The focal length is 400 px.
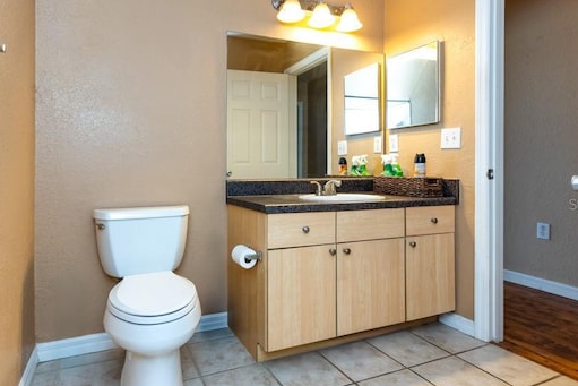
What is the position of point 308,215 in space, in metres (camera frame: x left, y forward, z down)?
(-0.08, 1.75, 0.10)

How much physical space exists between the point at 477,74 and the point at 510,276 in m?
1.91

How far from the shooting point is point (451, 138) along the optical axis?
2154 millimetres

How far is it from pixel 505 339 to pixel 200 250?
5.45 feet

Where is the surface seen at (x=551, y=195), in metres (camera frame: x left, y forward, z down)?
(-1.86, 2.89, 0.02)

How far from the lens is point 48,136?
1788mm

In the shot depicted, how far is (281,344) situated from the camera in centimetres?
171

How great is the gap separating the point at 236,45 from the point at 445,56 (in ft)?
3.72

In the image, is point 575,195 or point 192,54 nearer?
point 192,54

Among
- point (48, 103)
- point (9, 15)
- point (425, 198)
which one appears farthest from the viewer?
point (425, 198)

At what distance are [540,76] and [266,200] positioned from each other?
7.63ft

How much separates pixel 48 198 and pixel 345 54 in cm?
186

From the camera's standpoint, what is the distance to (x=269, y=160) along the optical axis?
90.3 inches

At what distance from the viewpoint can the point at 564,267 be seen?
2829mm

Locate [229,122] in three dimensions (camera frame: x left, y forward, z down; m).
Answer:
(0.33, 2.17, -0.38)

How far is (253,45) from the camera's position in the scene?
225 centimetres

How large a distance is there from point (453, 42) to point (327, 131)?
82 centimetres

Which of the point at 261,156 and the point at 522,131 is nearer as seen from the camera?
the point at 261,156

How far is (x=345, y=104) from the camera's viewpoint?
2551mm

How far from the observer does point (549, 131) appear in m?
2.89

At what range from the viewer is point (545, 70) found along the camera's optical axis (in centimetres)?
290

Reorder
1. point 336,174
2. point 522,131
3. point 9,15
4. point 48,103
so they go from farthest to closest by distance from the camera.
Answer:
1. point 522,131
2. point 336,174
3. point 48,103
4. point 9,15

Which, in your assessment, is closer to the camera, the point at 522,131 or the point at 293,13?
the point at 293,13
